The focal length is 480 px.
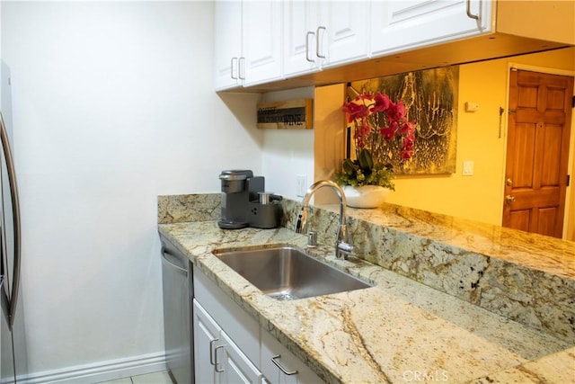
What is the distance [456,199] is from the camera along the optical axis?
3258 millimetres

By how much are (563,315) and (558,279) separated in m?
0.09

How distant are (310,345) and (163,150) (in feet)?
5.92

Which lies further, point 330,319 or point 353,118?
point 353,118

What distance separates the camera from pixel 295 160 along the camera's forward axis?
2.54 metres

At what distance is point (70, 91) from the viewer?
2.47 m

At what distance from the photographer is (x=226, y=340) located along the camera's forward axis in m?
1.79

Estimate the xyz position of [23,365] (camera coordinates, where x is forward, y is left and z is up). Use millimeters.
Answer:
(2395, 1308, -860)

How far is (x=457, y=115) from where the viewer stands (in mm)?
3135

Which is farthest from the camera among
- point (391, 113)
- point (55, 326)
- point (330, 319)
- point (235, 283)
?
point (55, 326)

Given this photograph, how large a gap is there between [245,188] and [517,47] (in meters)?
1.60

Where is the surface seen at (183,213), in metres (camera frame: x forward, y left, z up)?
(2.79, 0.60, -0.12)

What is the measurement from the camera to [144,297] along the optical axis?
2.77 metres

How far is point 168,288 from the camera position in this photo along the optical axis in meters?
2.61

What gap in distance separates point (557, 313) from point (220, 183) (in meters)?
2.02

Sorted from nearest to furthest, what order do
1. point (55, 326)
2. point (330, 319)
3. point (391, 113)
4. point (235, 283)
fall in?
point (330, 319)
point (235, 283)
point (391, 113)
point (55, 326)

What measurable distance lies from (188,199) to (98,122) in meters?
0.63

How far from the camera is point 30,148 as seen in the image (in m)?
2.42

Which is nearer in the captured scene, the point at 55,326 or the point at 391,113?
the point at 391,113

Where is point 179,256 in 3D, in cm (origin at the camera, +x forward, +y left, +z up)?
(237, 53, -32)

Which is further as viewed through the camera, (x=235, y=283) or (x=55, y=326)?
(x=55, y=326)

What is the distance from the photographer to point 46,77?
2418 mm
